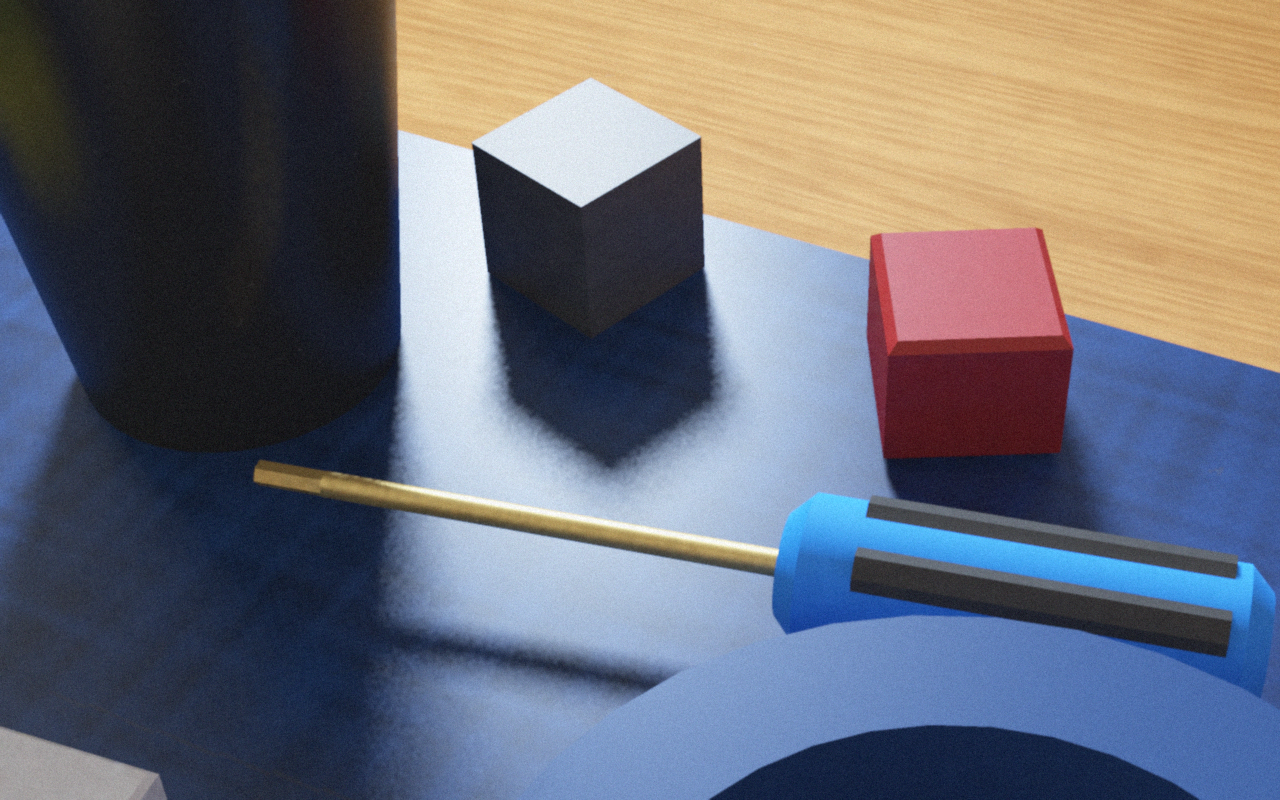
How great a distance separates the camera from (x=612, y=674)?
0.831ft

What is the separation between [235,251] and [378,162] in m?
0.025

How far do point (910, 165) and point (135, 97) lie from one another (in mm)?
1248

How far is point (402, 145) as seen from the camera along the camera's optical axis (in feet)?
1.142

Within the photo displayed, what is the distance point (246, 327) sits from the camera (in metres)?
0.272

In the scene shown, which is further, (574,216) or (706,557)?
(574,216)

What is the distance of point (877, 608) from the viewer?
239mm

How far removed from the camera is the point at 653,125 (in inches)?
11.96

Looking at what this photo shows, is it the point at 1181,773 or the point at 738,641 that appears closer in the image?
the point at 1181,773

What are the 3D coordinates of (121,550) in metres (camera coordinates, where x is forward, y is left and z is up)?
(0.274, 0.072, -0.021)

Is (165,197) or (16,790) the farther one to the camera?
(165,197)

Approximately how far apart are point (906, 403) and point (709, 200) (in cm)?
116.8

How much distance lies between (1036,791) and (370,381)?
0.124 metres

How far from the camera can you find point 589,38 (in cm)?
161.0

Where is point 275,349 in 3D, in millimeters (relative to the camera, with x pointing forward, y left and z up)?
(277, 51, 7)

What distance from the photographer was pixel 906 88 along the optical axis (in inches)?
60.31

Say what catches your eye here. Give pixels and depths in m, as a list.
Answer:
- screwdriver (920, 568): 0.237 m

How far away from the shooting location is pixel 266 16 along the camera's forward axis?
0.239 metres
